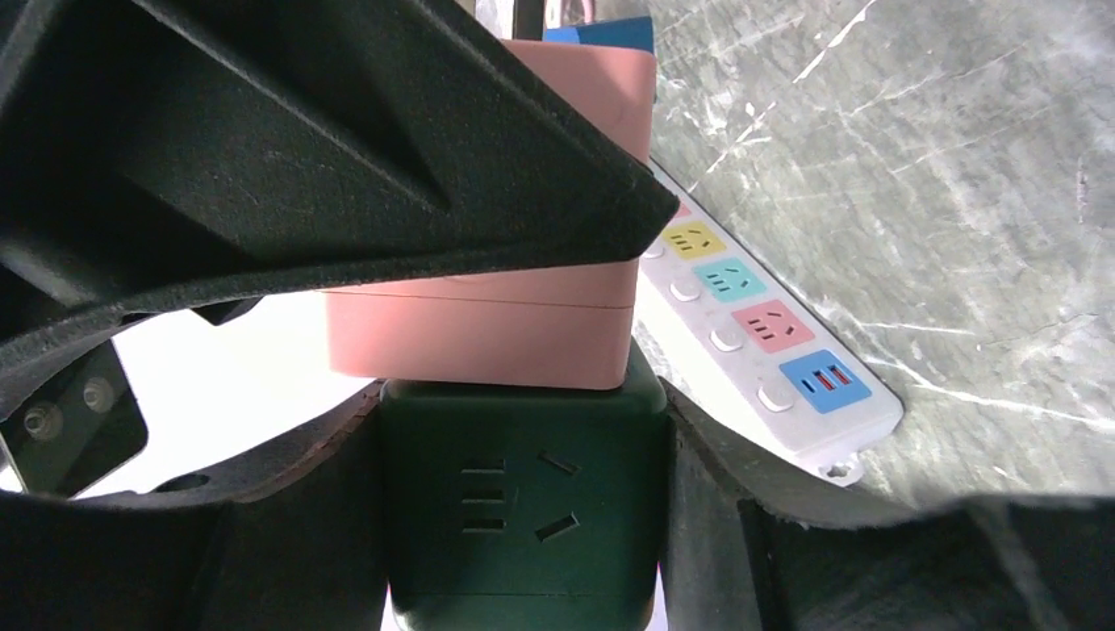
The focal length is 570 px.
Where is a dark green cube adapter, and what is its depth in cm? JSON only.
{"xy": [523, 467], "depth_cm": 10.7}
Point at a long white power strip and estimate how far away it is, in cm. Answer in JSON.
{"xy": [780, 381], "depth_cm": 28.3}
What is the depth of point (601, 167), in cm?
8.6
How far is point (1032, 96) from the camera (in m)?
0.190
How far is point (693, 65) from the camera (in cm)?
35.9
